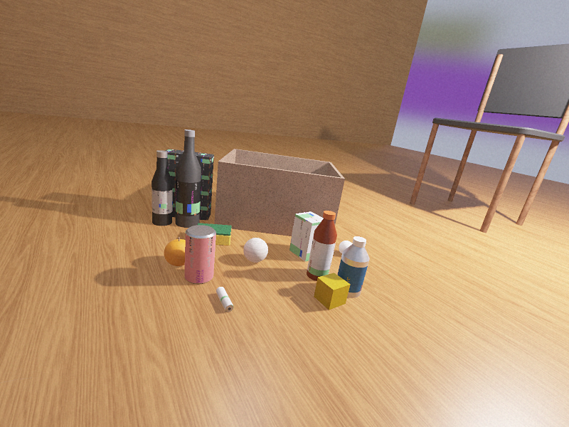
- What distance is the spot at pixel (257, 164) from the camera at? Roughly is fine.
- 1191 millimeters from the camera.
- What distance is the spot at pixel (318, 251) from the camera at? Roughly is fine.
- 718 millimeters from the camera.
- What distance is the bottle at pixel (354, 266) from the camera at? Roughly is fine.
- 667 millimeters from the camera.
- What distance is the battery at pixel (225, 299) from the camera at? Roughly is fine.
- 599 millimeters from the camera.
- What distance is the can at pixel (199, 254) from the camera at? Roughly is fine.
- 633 millimeters from the camera.
